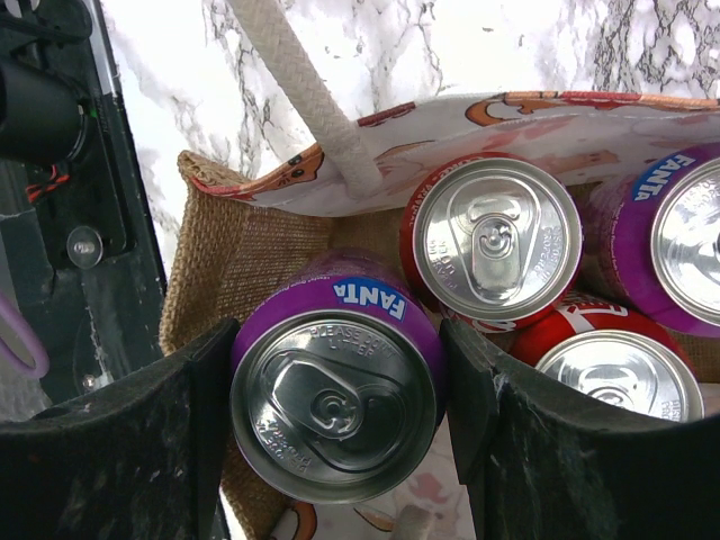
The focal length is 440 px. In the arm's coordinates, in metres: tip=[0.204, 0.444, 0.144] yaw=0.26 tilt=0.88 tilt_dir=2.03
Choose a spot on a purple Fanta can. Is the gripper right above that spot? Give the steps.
Purple Fanta can: at (333, 338)
Where the gripper would land: (341, 326)
Error right in the image ≈ 0.007 m
Error up in the image ≈ 0.002 m
Image right, in the arm's axes = (cos(yaw), sin(yaw)) = (cos(0.26), sin(0.26)) = (0.966, 0.257)
Image up, in the arm's axes = (-sin(yaw), cos(yaw)) = (-0.257, 0.966)
Move = error right · image right + error up · image up = 0.007 · (0.966, 0.257) + 0.002 · (-0.257, 0.966) = (0.006, 0.004) m
Goal = tip + move = (0.204, 0.444) + (0.006, 0.004) = (0.210, 0.448) m
Length of the move = √(0.006² + 0.004²) = 0.007 m
Lined up (within 0.02 m)? 0.007 < 0.02, so yes
